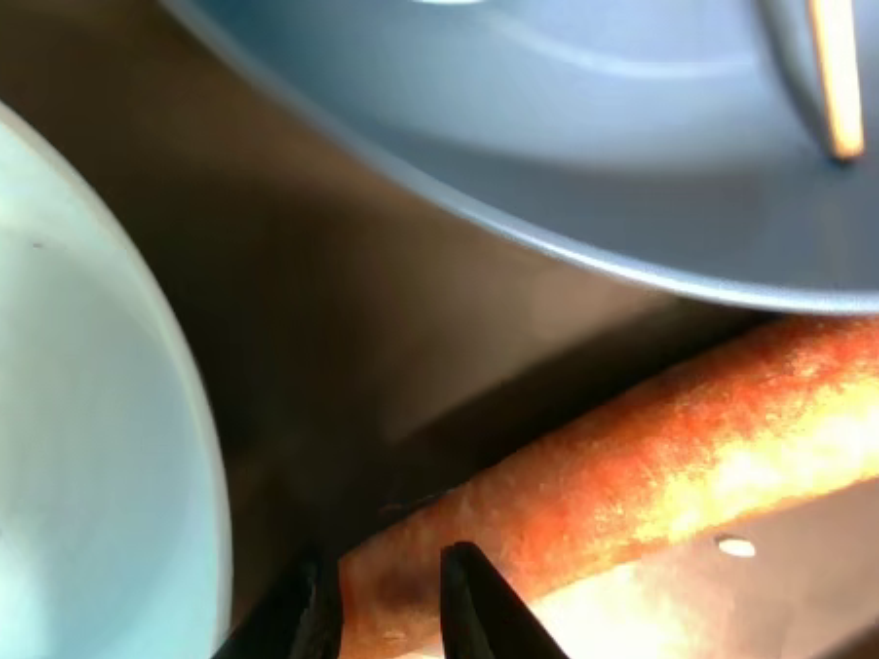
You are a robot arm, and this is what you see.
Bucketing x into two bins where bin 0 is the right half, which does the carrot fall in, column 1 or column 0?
column 0
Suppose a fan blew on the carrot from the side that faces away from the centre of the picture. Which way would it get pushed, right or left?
left
